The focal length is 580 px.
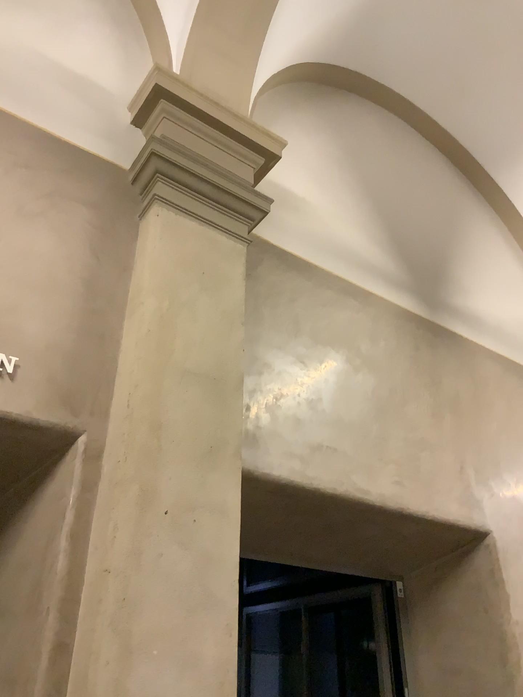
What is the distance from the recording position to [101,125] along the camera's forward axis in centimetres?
309

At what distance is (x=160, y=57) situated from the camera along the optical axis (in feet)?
11.9

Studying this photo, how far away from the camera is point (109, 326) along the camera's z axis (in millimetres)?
2570

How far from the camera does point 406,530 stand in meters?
3.30

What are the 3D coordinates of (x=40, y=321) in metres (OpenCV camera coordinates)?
(-0.89, -0.08, 2.37)

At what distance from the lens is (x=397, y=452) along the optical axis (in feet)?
11.0

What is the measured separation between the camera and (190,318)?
2633 mm

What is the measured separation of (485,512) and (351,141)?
9.86 ft

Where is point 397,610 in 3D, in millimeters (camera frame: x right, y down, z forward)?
(862, 1686, 3646)

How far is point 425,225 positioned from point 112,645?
3.99 meters

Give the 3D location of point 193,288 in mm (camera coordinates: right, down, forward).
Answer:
(-314, -247, 2723)

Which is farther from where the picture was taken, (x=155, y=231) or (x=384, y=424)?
(x=384, y=424)

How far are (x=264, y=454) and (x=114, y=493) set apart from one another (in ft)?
2.74

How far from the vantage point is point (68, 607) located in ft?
6.49

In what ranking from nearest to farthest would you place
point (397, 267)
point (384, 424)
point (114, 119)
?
point (114, 119), point (384, 424), point (397, 267)

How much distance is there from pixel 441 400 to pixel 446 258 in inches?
59.5

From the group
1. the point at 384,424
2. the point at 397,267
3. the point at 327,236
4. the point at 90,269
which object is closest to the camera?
the point at 90,269

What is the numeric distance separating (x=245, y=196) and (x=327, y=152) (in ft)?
5.06

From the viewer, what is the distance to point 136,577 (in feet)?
6.44

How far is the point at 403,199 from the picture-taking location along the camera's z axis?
479cm

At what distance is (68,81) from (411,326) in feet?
8.56

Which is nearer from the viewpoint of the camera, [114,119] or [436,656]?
[114,119]
